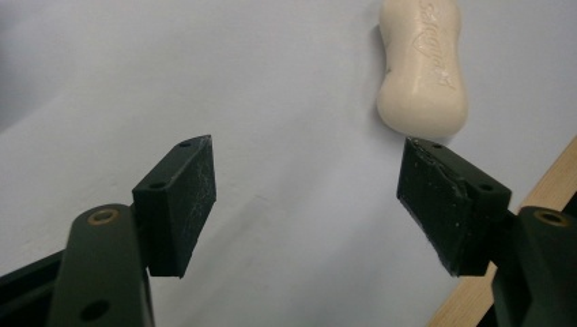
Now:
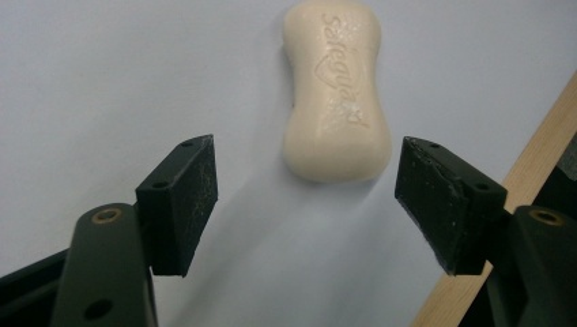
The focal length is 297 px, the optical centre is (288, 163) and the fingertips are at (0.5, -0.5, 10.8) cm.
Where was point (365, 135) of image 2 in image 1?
[452, 95]
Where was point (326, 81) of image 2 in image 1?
[421, 51]
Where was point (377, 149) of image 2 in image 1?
[460, 108]
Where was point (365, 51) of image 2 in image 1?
[452, 32]
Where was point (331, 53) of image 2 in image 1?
[425, 31]
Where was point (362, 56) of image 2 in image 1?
[450, 35]
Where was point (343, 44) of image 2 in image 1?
[435, 24]
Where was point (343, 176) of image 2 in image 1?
[429, 128]
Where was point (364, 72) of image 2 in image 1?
[451, 48]
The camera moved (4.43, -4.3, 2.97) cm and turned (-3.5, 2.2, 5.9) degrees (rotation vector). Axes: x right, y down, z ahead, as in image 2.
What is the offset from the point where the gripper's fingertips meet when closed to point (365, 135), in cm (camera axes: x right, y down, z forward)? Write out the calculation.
Match in image 1: (452, 95)
Lens distortion: small
Corrected for the turn = (452, 95) rotated by (3.5, -2.2, -5.9) degrees = (431, 61)
Disparity in y = 61 − 135 = -74 px
Pixels from centre = 61 − 163 = -102 px
Depth = (focal length × move down − pixels from centre × move ahead) ÷ disparity = (297 × (-4.3) − (-102) × 2.97) ÷ (-74) = (-1277.1 − (-302.94)) ÷ (-74) = -974.16 ÷ (-74) = 13.2 cm
Right of the camera = (x − centre x) × depth ÷ focal length = (365 − 288) × 13.2 ÷ 297 = 3.4 cm
Down from the camera = (y − centre y) × depth ÷ focal length = (135 − 163) × 13.2 ÷ 297 = -1.2 cm
From the fingertips = (right, down, depth) − fingertips = (3.4, -1.2, 13.2) − (0.5, -0.5, 10.8) = (2.9, -0.7, 2.4) cm
Is that point where the fingertips would close? no
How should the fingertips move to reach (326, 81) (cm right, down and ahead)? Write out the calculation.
Match in image 1: (421, 51)
Lens distortion: small
Corrected for the turn = (421, 51) rotated by (3.5, -2.2, -5.9) degrees = (398, 19)
Disparity in x = 398 − 326 = 72 px
Pixels from centre = 398 − 288 = 110 px
Depth = (focal length × move right − pixels from centre × move ahead) ÷ disparity = (297 × 4.43 − 110 × 2.97) ÷ 72 = (1315.71 − 326.7) ÷ 72 = 989.01 ÷ 72 = 13.7 cm
Right of the camera = (x − centre x) × depth ÷ focal length = (326 − 288) × 13.7 ÷ 297 = 1.8 cm
Down from the camera = (y − centre y) × depth ÷ focal length = (81 − 163) × 13.7 ÷ 297 = -3.8 cm
From the fingertips = (right, down, depth) − fingertips = (1.8, -3.8, 13.7) − (0.5, -0.5, 10.8) = (1.3, -3.3, 2.9) cm
Is that point where the fingertips would close? no
